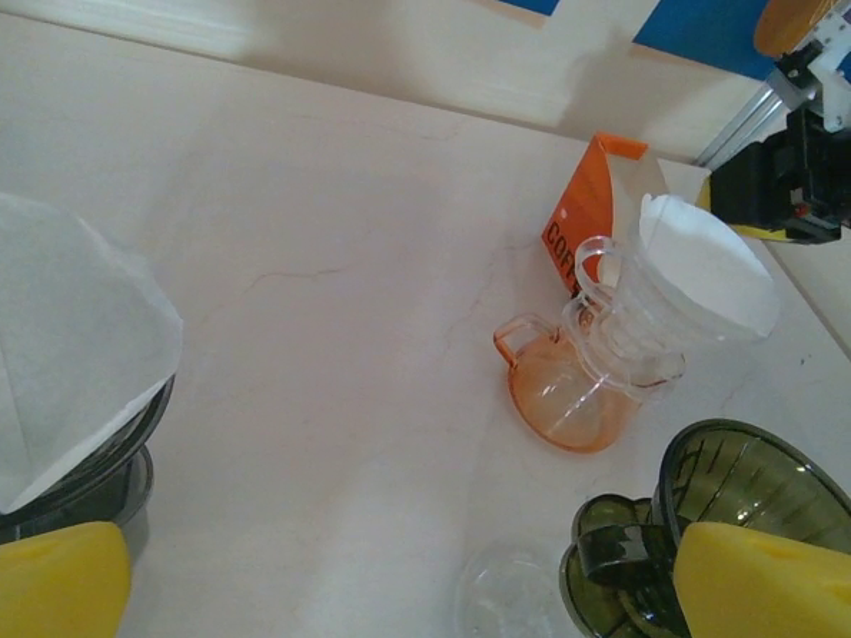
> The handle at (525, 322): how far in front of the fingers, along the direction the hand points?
0.304 m
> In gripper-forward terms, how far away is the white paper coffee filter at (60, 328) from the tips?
0.099 m
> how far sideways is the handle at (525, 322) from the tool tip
0.091 m to the right
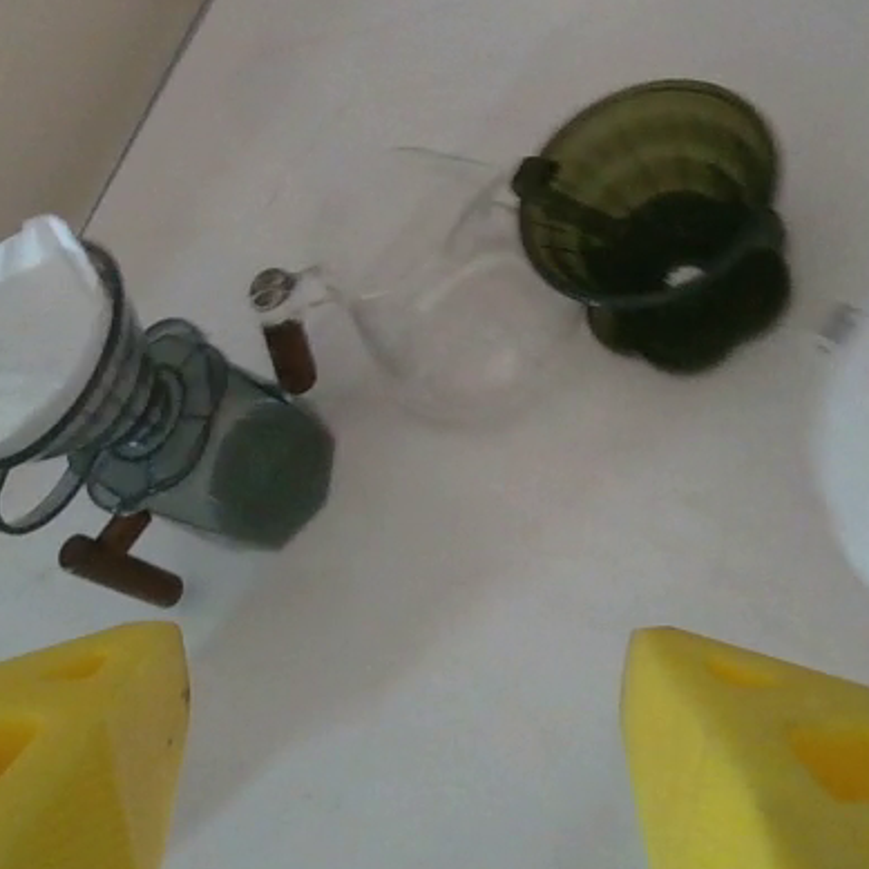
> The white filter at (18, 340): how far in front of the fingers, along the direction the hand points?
0.247 m
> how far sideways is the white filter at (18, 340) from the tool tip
0.155 m to the left
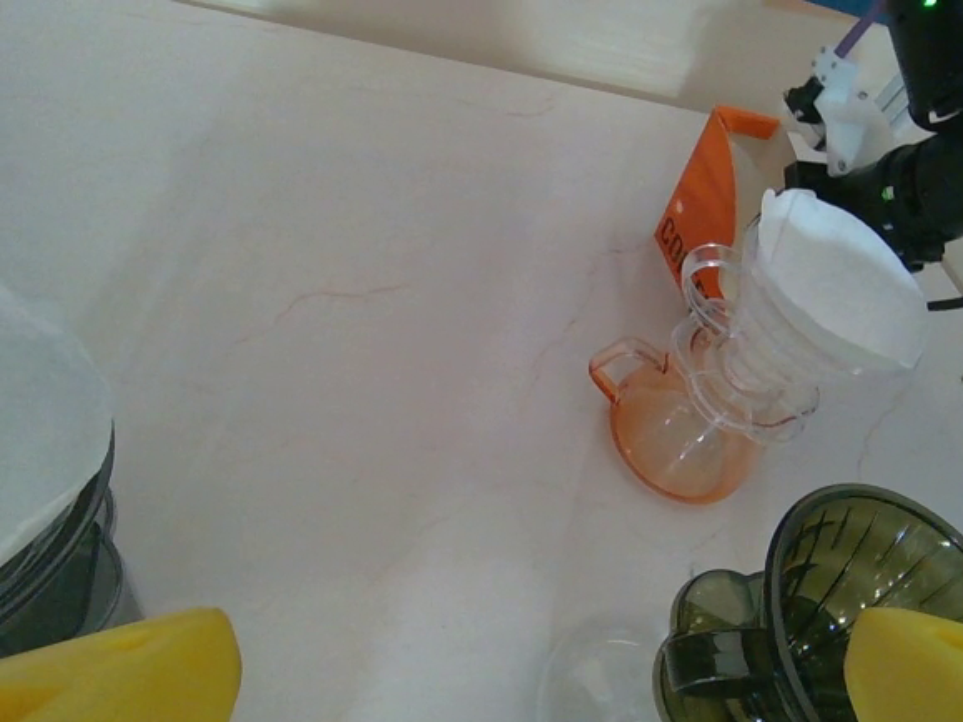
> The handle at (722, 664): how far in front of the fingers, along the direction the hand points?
0.065 m
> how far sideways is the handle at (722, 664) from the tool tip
0.052 m to the right
